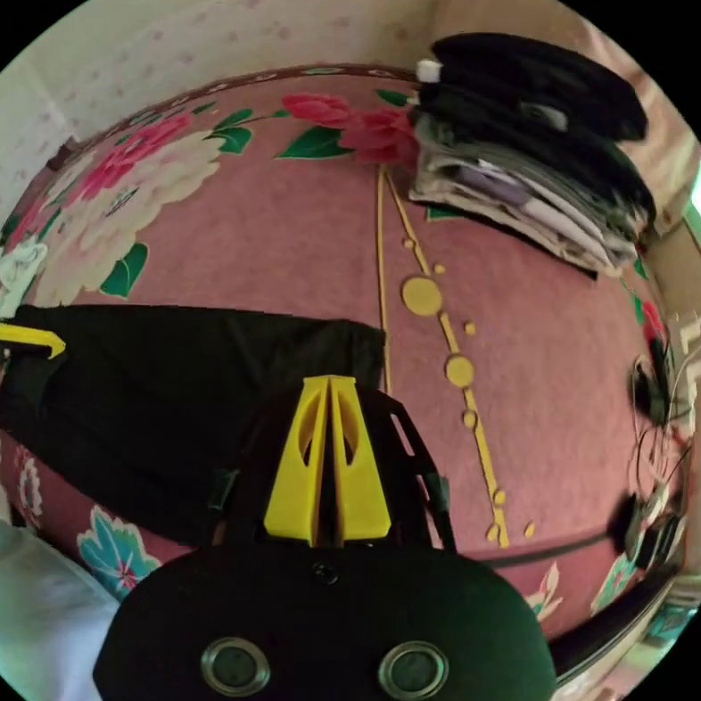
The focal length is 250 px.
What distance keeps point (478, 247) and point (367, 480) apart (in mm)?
466

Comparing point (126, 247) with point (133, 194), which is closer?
point (126, 247)

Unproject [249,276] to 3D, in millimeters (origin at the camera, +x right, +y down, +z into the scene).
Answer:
(-154, -119, 360)

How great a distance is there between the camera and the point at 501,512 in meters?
0.26

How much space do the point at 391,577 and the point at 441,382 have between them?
0.30 meters

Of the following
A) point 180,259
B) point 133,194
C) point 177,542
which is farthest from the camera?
point 133,194

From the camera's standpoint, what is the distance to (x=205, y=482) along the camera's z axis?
0.24 metres

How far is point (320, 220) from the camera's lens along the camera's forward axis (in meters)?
0.41

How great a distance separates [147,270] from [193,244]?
0.343 ft

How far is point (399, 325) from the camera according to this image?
0.34 meters

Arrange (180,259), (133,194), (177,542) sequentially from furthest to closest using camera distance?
(133,194) → (180,259) → (177,542)

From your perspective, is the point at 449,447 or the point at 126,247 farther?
the point at 126,247

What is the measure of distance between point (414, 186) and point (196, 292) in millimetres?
434

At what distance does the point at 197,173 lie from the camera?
48.8 cm

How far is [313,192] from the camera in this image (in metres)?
0.45

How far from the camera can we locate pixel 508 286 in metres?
0.38

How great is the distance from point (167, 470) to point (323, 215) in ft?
1.56

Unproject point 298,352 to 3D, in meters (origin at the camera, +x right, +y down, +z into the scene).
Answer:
(-0.066, 0.002, 0.310)

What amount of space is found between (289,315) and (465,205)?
38.2cm

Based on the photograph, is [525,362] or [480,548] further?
[525,362]

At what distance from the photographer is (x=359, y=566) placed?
4.1 centimetres

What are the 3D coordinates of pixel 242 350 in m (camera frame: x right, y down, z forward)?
(-0.142, -0.003, 0.309)

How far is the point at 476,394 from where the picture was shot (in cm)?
30.9
